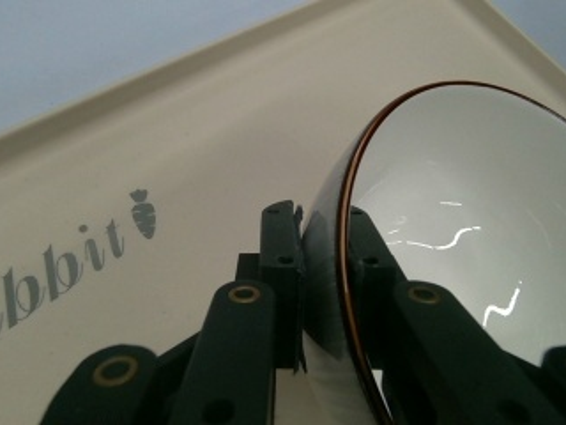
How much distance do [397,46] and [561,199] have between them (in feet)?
0.473

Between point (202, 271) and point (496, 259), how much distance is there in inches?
4.17

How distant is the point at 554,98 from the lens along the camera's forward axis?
0.809ft

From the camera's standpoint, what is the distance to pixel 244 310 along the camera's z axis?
65mm

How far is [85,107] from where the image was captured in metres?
0.145

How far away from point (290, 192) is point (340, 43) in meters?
0.100

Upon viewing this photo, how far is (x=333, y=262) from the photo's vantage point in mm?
74

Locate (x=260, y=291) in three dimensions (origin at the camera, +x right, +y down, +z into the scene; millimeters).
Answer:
(-4, 14, 70)

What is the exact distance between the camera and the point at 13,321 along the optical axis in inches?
4.64

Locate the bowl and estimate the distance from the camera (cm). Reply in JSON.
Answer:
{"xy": [497, 220], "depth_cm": 13.3}

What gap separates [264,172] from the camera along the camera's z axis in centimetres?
16.5

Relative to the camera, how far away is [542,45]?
271 mm

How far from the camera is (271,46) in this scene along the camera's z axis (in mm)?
194

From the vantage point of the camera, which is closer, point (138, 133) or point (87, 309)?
point (87, 309)

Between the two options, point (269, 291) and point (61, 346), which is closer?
point (269, 291)

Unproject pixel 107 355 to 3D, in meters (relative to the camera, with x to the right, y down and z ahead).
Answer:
(-0.027, 0.022, 0.058)

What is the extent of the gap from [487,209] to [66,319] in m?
0.146
